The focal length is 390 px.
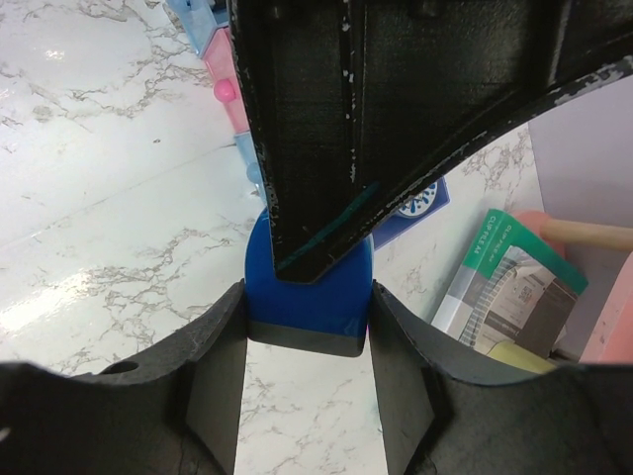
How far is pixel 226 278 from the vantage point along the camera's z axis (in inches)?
15.38

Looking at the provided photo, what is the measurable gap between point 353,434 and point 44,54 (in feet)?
1.688

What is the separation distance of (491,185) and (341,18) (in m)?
0.521

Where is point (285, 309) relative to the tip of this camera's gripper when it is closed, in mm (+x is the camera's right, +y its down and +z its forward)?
(-8, 3, -19)

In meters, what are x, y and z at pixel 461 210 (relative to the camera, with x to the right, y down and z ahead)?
(0.195, -0.037, 0.514)

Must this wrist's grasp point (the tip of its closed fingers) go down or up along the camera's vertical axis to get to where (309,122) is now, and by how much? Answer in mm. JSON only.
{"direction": "up", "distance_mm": 48}

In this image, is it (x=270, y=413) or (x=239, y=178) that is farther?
(x=270, y=413)

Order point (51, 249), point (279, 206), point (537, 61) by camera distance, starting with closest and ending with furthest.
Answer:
point (537, 61) < point (279, 206) < point (51, 249)

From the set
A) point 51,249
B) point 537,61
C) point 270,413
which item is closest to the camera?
point 537,61

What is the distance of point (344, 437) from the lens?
49.1cm

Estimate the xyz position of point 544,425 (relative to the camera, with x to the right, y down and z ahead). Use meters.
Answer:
(0.025, 0.020, 0.041)

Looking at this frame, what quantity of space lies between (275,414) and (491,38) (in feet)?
1.462

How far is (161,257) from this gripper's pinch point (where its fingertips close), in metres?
0.254

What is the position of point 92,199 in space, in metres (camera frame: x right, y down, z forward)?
(-0.190, -0.033, 0.328)

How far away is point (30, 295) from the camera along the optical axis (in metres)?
0.320

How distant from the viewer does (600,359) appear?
14.12 inches

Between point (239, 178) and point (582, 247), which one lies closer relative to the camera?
point (239, 178)

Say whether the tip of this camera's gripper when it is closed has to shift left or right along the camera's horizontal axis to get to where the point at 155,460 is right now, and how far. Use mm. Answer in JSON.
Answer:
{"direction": "left", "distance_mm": 24}

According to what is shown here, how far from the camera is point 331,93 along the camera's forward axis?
8.4 centimetres

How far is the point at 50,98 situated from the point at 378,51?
32.6 cm

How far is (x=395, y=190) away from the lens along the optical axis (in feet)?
0.319

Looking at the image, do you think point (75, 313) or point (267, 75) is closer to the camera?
point (267, 75)

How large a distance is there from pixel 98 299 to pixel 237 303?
282 mm

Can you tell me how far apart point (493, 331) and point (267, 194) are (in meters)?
0.495

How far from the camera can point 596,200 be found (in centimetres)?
51.6

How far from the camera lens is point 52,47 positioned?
0.300 meters

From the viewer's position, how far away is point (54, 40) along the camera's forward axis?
0.983 ft
